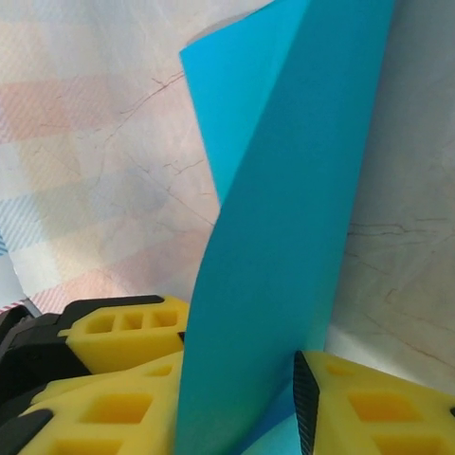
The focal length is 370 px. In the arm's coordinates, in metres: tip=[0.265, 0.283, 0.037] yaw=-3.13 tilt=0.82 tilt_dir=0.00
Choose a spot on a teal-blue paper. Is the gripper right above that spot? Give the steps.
Teal-blue paper: at (283, 114)
Spot straight below the gripper: (315, 320)
Offset right in the picture ≈ 0.008 m, after correcting for the viewing angle (in raw pixels, the point is left of the landing spot)
Offset up in the picture ≈ 0.063 m
Picture right, in the arm's axes = (cos(yaw), sin(yaw)) = (cos(-3.13), sin(-3.13)) = (-1.000, -0.012)
Picture up, in the arm's axes = (-sin(yaw), cos(yaw)) = (0.012, -1.000)
Move = offset right × picture right + offset up × picture up = 0.008 × (-1.000, -0.012) + 0.063 × (0.012, -1.000) = (-0.007, -0.063) m
Goal = tip + move = (0.265, 0.283) + (-0.007, -0.063) = (0.258, 0.220) m
Distance to move = √((-0.007)² + (-0.063)²) = 0.063 m
Lined up (within 0.02 m)? 0.063 ≥ 0.02, so no
